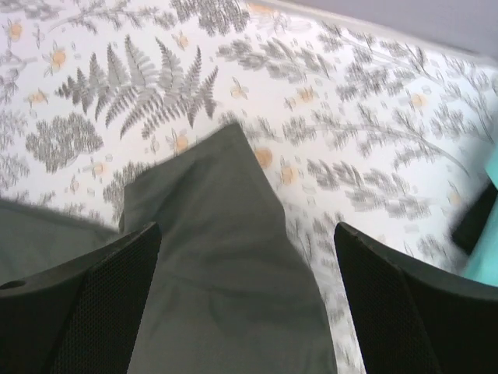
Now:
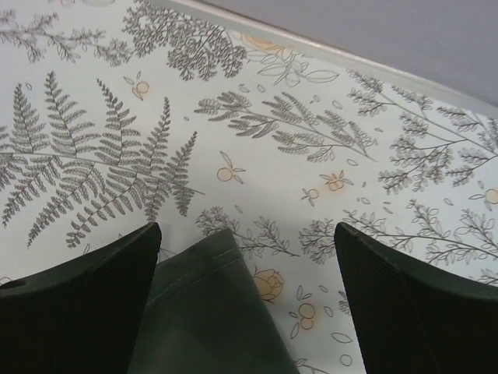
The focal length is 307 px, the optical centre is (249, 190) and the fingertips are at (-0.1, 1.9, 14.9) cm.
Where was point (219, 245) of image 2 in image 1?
[231, 131]
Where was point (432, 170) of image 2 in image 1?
[374, 84]
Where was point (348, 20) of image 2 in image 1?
out of view
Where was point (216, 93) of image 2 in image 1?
[230, 43]
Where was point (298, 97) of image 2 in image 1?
[283, 42]
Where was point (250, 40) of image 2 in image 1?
[251, 7]
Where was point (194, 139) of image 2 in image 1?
[216, 71]
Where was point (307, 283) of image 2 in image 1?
[287, 154]
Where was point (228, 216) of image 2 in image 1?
[237, 116]
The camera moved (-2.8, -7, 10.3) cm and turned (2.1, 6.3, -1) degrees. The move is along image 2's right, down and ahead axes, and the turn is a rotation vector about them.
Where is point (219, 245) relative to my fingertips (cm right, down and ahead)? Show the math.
In image 1: (231, 131)
Lens distortion: small
Without the rotation = (231, 131) rotated by (-2.1, -6.3, 1) degrees = (198, 141)
Disparity in y = 141 - 245 = -104 px
Pixels from centre = 141 - 190 = -49 px
Depth = (focal length · move down - pixels from centre · move ahead) / disparity = (307 · (-7) - (-49) · 10.3) / (-104) = (-2149 - (-504.7)) / (-104) = -1644.3 / (-104) = 15.8 cm
Right of the camera = (x - centre x) · depth / focal length = (219 - 249) · 15.8 / 307 = -1.5 cm
Down from the camera = (y - centre y) · depth / focal length = (245 - 190) · 15.8 / 307 = 2.8 cm
Offset = (right, down, depth) - fingertips = (-1.5, 2.8, 15.8) - (-0.1, 1.9, 14.9) = (-1.4, 0.9, 0.9) cm
Between the fingers? maybe
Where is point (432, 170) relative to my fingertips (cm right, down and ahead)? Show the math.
In image 1: (374, 84)
Lens distortion: small
Without the rotation = (374, 84) rotated by (-2.1, -6.3, 1) degrees = (337, 102)
Disparity in x = 337 - 432 = -95 px
Pixels from centre = 337 - 249 = 88 px
Depth = (focal length · move right - pixels from centre · move ahead) / disparity = (307 · (-2.8) - 88 · 10.3) / (-95) = (-859.6 - 906.4) / (-95) = -1766 / (-95) = 18.6 cm
Right of the camera = (x - centre x) · depth / focal length = (432 - 249) · 18.6 / 307 = 11.1 cm
Down from the camera = (y - centre y) · depth / focal length = (170 - 190) · 18.6 / 307 = -1.2 cm
Offset = (right, down, depth) - fingertips = (11.1, -1.2, 18.6) - (-0.1, 1.9, 14.9) = (11.2, -3.1, 3.7) cm
Between the fingers? no
